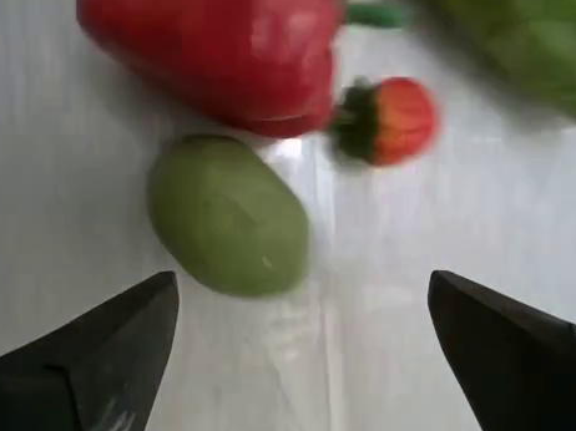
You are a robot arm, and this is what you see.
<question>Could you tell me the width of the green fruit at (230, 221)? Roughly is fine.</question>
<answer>I'd estimate 0.04 m.</answer>
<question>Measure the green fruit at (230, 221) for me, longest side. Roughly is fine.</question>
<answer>My estimate is 0.06 m.</answer>
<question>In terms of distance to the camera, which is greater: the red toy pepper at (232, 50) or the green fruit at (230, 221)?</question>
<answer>The farther one is the green fruit.</answer>
